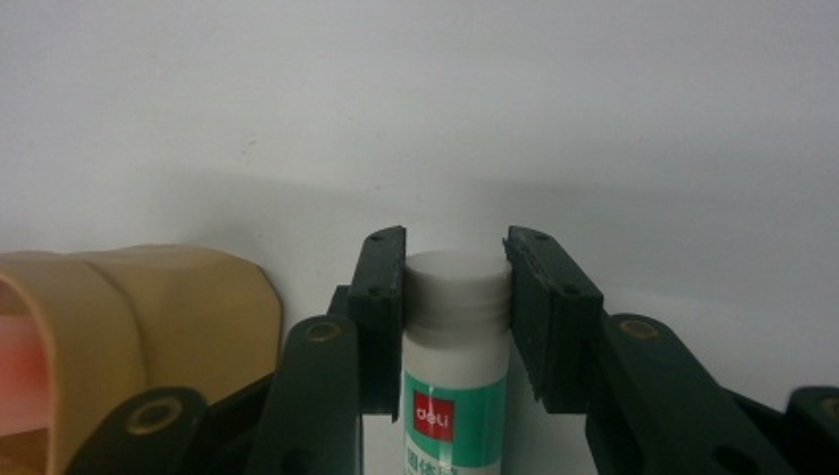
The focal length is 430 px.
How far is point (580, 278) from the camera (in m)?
0.08
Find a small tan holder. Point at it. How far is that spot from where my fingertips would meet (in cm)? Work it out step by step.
Where the fingertips would meet: pixel (452, 269), depth ≈ 11.2 cm
Small tan holder: pixel (155, 315), depth ≈ 11.4 cm
Forward = object depth - fingertip depth = 11.4 - 11.2 = 0.2 cm
Right of the fingertips ≈ -7.9 cm
Down from the fingertips ≈ 1.3 cm
Straight-line distance = √(forward² + right² + down²) = √(0.2² + (-7.9)² + 1.3²) = 8.0 cm
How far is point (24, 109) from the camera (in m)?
0.23
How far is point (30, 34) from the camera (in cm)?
23.0
